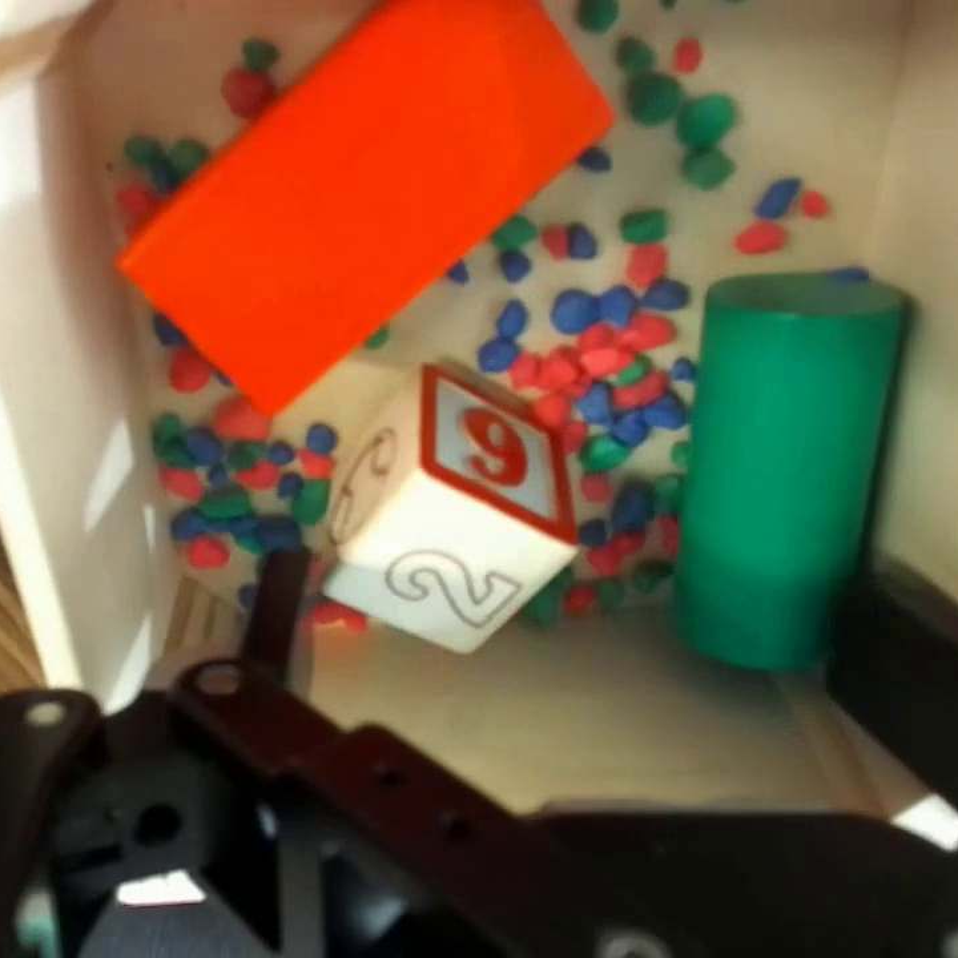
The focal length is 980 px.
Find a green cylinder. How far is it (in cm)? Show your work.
Pixel: (785, 467)
Edges: (761, 669), (812, 273)
Size in the image = √((812 − 761)² + (669 − 273)²) = 399 px
Real size ≈ 6.6 cm
Distance = focal length × real size / size in the image = 980 × 6.6 / 399 = 16.2 cm
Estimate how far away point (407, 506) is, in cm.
15.0
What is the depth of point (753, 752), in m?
0.159
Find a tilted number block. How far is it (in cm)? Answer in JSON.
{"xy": [459, 519], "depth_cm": 15.0}
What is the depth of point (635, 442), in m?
0.174
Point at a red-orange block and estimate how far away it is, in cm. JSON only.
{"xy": [366, 200], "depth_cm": 13.7}
